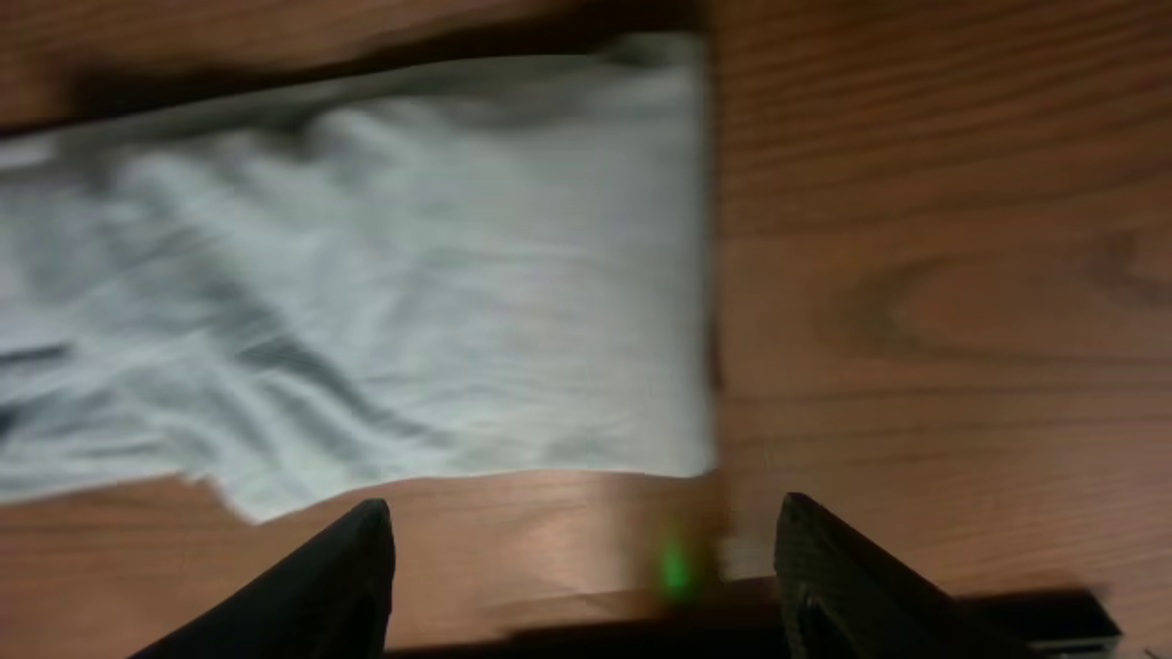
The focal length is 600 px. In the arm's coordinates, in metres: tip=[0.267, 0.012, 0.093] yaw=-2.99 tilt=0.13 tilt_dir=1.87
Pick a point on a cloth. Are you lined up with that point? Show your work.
Cloth: pixel (356, 277)
Spot straight below the gripper: (576, 256)
Gap right in the picture ≈ -0.070 m
Gap up in the picture ≈ -0.008 m
Picture right, in the arm's axes = (cos(yaw), sin(yaw)) = (cos(-2.99), sin(-2.99)) = (-0.989, -0.151)
Picture up, in the arm's axes = (-sin(yaw), cos(yaw)) = (0.151, -0.989)
Move = gap right × picture right + gap up × picture up = -0.070 × (-0.989, -0.151) + (-0.008) × (0.151, -0.989) = (0.068, 0.018) m
New position = tip + move = (0.267, 0.012) + (0.068, 0.018) = (0.335, 0.030) m
Distance to move = √(0.068² + 0.018²) = 0.070 m
Lined up (within 0.02 m)? 0.070 ≥ 0.02, so no
